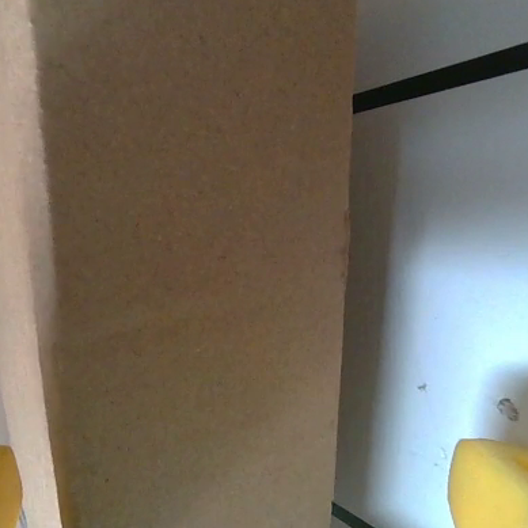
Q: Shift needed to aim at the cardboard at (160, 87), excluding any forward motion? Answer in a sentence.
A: Lining the jaws up with the cardboard at (160, 87) requires a translation of 10mm to the left and 63mm up.
